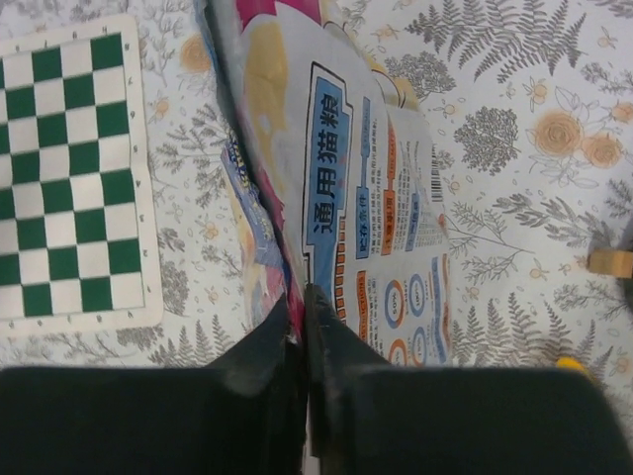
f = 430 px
**Question:** please estimate depth for the surface at [274, 189]
Measure in metres. Answer in JSON.
**Answer:** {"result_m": 0.129}

**Question:** Report the depth value at the surface at [413, 408]. Measure in metres. Answer in JSON.
**Answer:** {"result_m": 0.032}

**Question:** How far is the surface at [147, 234] from me, looking through this camera, in metres? Answer in JSON.
**Answer:** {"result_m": 0.446}

**Question:** Give me the depth of the surface at [440, 82]. Measure in metres. Answer in JSON.
**Answer:** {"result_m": 0.409}

**Question:** How far is the surface at [468, 205] from me, looking through this camera, in metres? Answer in JSON.
**Answer:** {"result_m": 0.403}

**Question:** What depth does the camera see the surface at [569, 290] at, in metres? Answer in JSON.
**Answer:** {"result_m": 0.389}

**Question:** Find the distance between the surface at [282, 365] and the camera. Measure in metres. Answer in JSON.
**Answer:** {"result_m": 0.082}

**Question:** Kindly provide the distance between the surface at [413, 408] and the surface at [147, 234]. Measure in metres. Answer in JSON.
**Answer:** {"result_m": 0.454}

